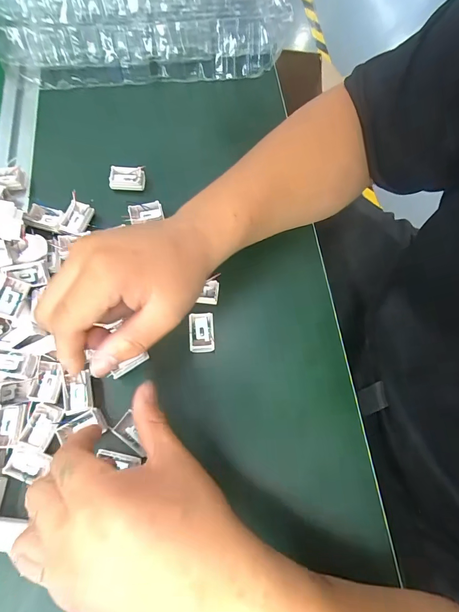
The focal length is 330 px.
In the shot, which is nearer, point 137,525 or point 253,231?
point 137,525

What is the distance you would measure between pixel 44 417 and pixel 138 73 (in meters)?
0.402

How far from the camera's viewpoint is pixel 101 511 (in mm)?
162

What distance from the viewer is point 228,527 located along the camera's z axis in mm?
174

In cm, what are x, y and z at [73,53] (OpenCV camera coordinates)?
(-17.7, -28.7, 37.5)

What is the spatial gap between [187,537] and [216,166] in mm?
487

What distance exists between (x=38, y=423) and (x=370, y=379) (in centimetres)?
32.5

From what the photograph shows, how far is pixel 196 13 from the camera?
38.0 centimetres

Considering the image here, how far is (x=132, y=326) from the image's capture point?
20.9cm

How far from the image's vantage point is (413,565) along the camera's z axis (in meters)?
0.317

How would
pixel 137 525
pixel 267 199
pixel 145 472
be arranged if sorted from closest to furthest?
1. pixel 137 525
2. pixel 145 472
3. pixel 267 199

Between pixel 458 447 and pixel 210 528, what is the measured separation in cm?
18.9

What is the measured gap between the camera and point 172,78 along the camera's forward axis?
0.416 m

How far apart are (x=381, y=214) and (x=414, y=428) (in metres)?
0.294

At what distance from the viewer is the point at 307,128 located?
0.280m

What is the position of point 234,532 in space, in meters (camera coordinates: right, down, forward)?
(0.002, 0.118, 0.173)

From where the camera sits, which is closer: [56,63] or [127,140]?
[56,63]

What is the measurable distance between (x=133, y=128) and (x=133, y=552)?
1.536 ft

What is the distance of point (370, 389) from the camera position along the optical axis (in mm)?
358

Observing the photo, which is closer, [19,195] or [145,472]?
[145,472]

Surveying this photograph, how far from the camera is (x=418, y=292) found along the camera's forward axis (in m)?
0.311

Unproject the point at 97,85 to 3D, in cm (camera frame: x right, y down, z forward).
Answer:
(-16.1, -26.9, 40.3)

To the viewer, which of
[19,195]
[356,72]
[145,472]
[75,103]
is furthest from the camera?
[75,103]
